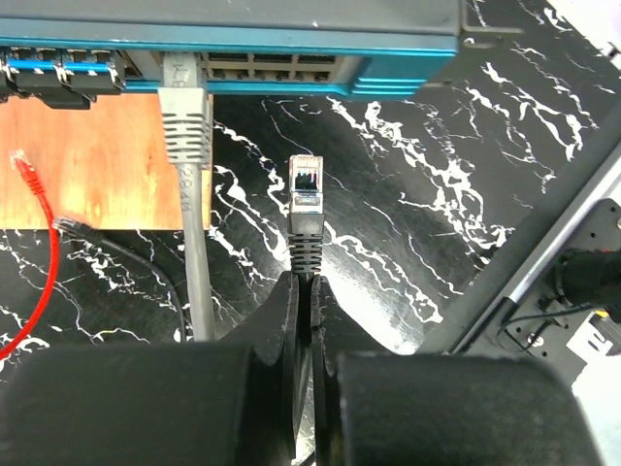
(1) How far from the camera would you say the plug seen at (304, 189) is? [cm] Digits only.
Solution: 13.2
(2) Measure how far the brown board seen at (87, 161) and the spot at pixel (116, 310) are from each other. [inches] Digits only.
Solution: 5.9
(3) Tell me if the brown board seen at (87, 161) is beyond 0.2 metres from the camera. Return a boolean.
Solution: true
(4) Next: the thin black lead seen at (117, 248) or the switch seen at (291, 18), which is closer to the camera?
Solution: switch
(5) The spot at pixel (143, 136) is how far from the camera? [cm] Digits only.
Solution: 37.9
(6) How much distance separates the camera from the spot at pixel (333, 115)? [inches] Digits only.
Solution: 16.3
